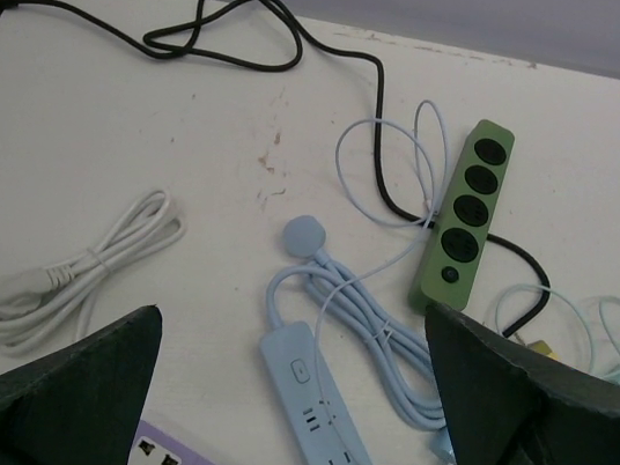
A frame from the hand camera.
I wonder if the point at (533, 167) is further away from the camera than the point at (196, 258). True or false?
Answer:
True.
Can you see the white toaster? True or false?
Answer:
False.
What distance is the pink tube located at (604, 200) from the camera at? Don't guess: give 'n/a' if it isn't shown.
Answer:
n/a
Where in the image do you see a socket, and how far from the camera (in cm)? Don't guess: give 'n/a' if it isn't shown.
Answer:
(465, 212), 43.6 cm
